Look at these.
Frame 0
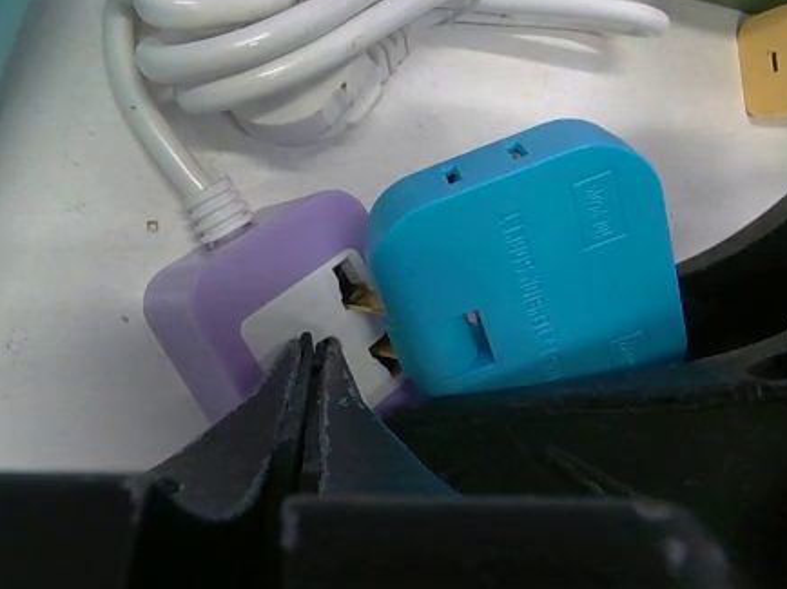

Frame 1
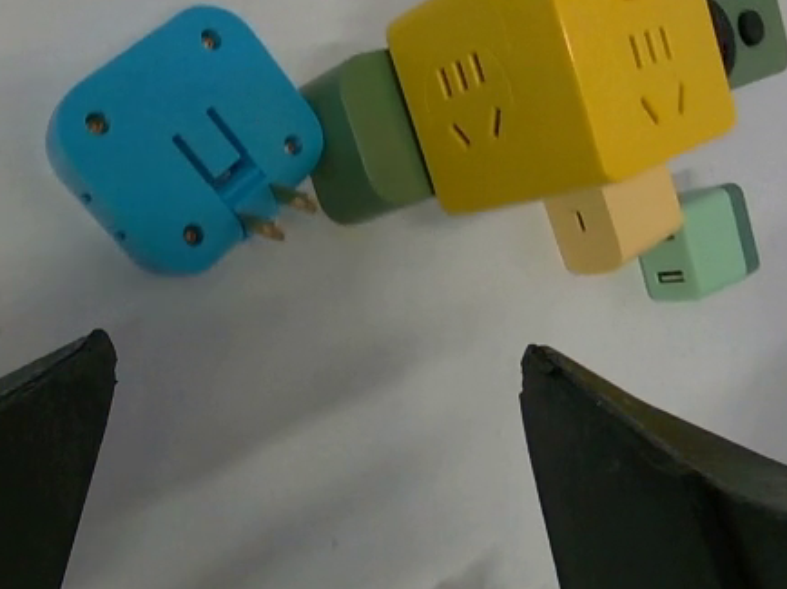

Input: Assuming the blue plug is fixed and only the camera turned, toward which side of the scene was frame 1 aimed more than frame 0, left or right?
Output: right
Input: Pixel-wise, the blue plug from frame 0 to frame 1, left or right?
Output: left
